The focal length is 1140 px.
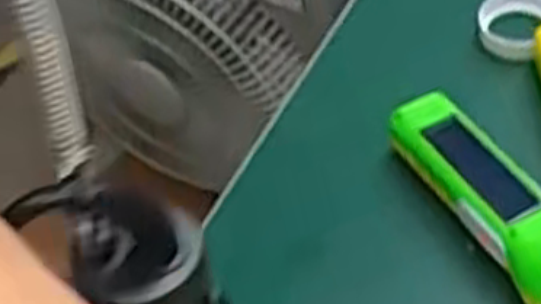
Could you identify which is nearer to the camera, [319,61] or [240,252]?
[240,252]

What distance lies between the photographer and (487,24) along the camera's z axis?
0.80 m

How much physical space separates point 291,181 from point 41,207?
17.65 inches

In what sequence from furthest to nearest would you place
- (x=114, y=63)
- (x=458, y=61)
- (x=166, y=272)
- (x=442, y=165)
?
(x=114, y=63) → (x=458, y=61) → (x=442, y=165) → (x=166, y=272)

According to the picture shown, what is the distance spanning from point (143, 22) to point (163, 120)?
15.2cm

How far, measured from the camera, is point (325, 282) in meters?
0.69

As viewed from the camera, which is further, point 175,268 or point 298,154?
point 298,154

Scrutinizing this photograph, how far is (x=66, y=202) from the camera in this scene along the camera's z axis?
10.81 inches

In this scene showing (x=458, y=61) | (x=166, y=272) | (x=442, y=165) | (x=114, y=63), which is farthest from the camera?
(x=114, y=63)

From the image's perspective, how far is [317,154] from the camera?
722mm

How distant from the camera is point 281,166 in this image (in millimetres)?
725

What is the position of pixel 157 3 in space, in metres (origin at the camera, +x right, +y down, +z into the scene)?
(-0.100, -0.131, 1.016)

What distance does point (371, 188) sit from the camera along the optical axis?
711 mm

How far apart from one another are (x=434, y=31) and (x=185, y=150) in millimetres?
483

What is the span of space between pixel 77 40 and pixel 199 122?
149 millimetres

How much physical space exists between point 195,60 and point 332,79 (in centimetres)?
33.3

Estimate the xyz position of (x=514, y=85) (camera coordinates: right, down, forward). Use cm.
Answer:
(16.8, -4.6, 78.6)

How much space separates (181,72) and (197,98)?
0.04m

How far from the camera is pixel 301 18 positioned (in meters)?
1.05

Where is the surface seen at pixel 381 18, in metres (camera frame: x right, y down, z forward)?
(0.078, -0.093, 0.799)

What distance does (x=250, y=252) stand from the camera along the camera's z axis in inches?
27.58

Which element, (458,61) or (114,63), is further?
(114,63)

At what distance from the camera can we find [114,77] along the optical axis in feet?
3.81
